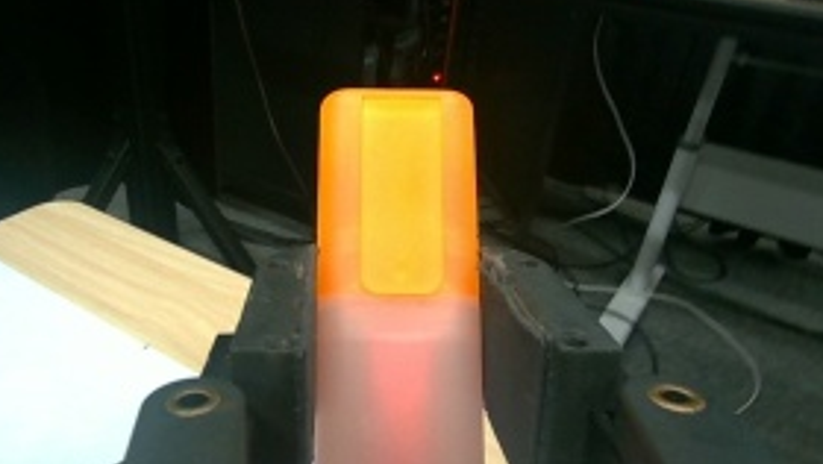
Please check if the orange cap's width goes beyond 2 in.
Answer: No
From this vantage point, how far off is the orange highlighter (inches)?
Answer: Approximately 3.4 in
